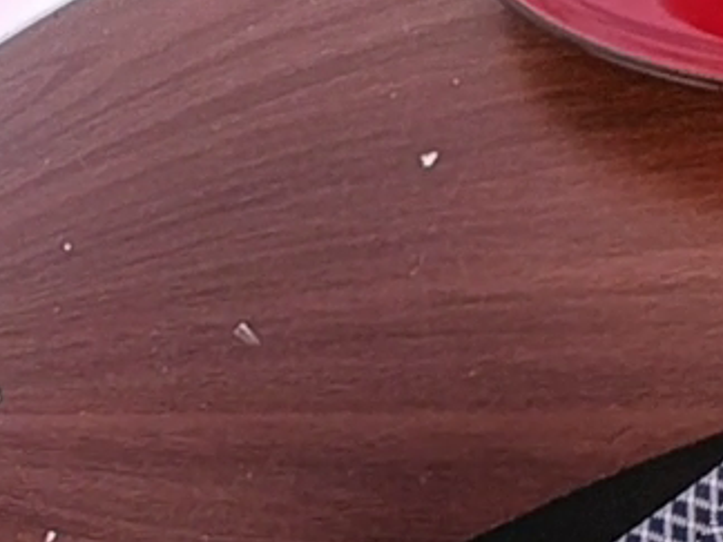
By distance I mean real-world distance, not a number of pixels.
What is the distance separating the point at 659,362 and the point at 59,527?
13.6 cm

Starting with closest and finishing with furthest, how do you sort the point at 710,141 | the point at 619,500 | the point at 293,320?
1. the point at 619,500
2. the point at 710,141
3. the point at 293,320

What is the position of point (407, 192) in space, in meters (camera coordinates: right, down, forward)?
(0.009, -0.016, 0.157)

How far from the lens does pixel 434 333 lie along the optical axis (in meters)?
0.14

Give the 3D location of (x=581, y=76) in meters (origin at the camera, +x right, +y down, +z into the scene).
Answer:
(0.045, -0.041, 0.151)

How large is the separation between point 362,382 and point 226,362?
0.113ft

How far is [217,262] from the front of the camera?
175 millimetres

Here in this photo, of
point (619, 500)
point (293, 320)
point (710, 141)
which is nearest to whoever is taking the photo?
point (619, 500)

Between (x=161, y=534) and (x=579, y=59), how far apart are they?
133 mm

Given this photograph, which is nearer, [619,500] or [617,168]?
[619,500]

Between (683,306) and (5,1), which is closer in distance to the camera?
(683,306)

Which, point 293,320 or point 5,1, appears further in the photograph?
point 5,1

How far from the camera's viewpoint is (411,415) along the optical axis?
133 mm

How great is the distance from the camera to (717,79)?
0.11 meters

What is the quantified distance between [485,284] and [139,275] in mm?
92

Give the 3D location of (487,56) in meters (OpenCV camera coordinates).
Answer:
(0.028, -0.049, 0.165)

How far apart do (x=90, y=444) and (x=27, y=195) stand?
0.10 metres

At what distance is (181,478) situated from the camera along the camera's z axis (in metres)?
0.15

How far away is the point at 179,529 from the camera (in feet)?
0.48

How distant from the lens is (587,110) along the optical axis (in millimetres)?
146

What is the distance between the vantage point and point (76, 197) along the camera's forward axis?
0.22m

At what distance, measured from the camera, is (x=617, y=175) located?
0.14 m

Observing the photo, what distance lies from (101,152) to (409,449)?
145 millimetres
